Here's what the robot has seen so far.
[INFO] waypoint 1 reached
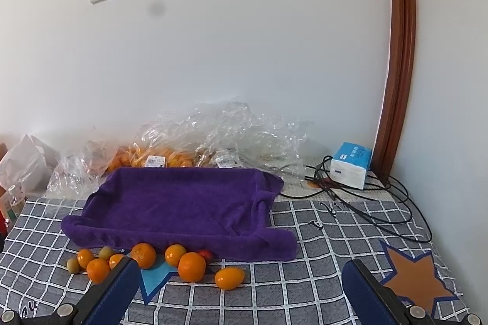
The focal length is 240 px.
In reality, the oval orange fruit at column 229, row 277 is 4.0 centimetres wide.
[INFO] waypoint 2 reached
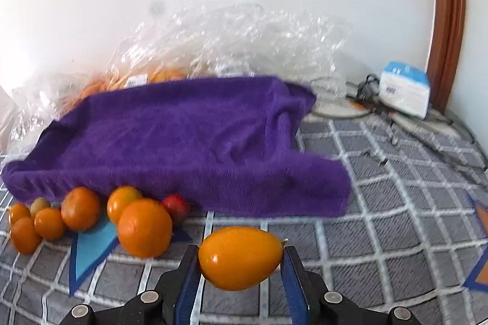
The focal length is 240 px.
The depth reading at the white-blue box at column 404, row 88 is 28.5 centimetres.
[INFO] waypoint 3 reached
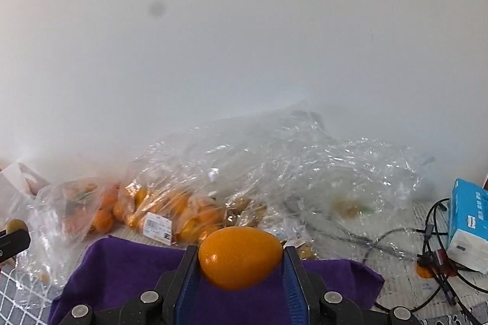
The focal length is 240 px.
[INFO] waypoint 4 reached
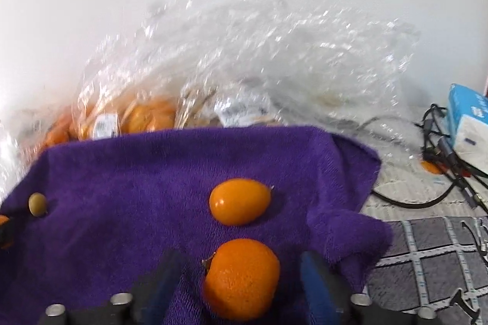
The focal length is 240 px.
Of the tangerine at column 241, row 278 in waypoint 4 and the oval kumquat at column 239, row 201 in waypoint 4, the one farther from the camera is the oval kumquat.
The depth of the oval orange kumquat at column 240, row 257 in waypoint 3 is 10.2 centimetres.
